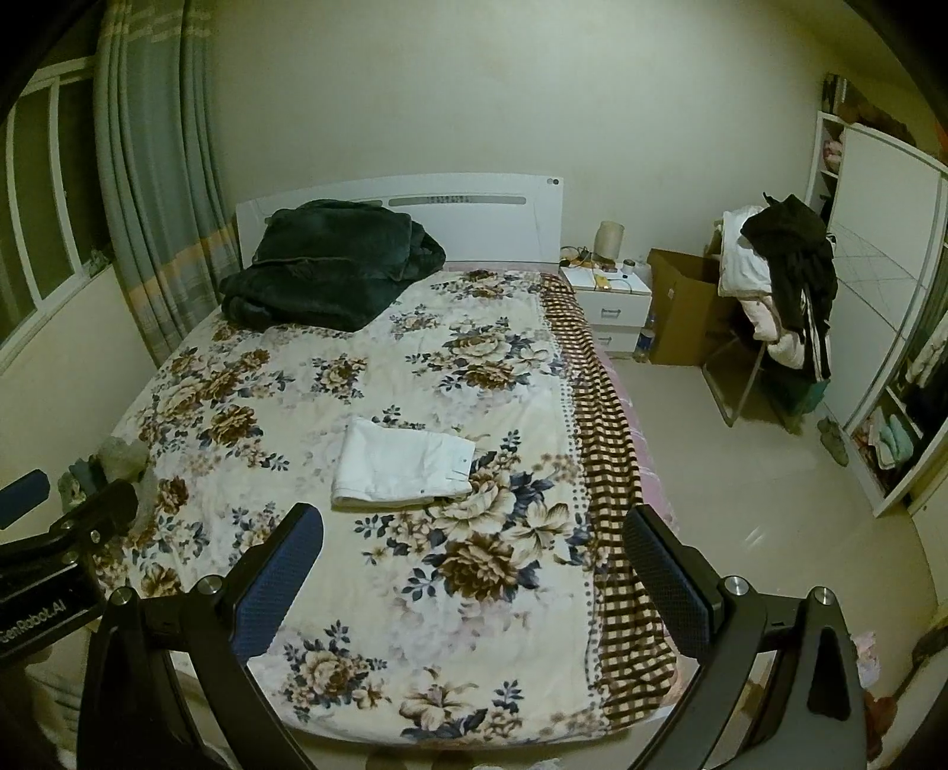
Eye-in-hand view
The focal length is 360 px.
From one end to the other, the pants is roughly 0.28 m.
